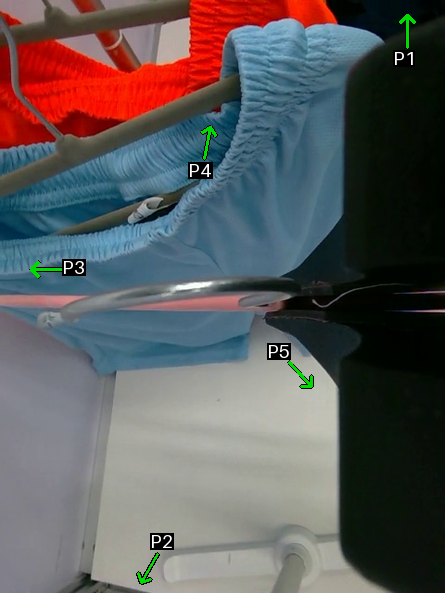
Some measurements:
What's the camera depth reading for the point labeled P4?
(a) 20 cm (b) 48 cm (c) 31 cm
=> (a)
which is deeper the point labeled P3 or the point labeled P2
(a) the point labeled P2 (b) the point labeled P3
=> (a)
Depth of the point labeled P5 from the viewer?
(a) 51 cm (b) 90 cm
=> (a)
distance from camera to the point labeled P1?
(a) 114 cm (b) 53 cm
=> (b)
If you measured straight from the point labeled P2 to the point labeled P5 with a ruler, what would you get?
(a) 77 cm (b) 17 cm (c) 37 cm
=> (c)
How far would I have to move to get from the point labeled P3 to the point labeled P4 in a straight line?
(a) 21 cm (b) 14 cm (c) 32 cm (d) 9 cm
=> (b)
